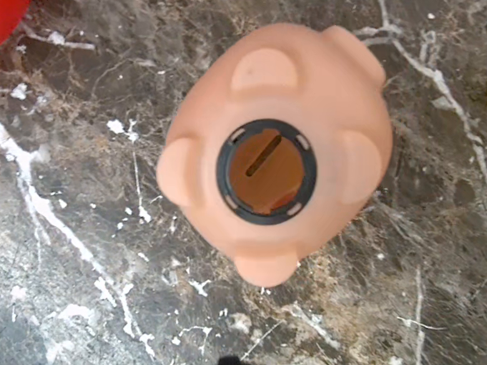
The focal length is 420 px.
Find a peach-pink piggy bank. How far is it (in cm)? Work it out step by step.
Location: (271, 166)
Edges: (194, 226), (372, 55)
Size in pixels = sqrt((372 - 194)^2 + (226 - 55)^2) = 247 px
True size: about 11.1 cm
Depth = focal length * true size / size in pixels = 420 * 11.1 / 247 = 18.9 cm
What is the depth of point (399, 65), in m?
0.28
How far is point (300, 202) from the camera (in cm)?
18.5
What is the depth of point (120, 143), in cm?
27.1
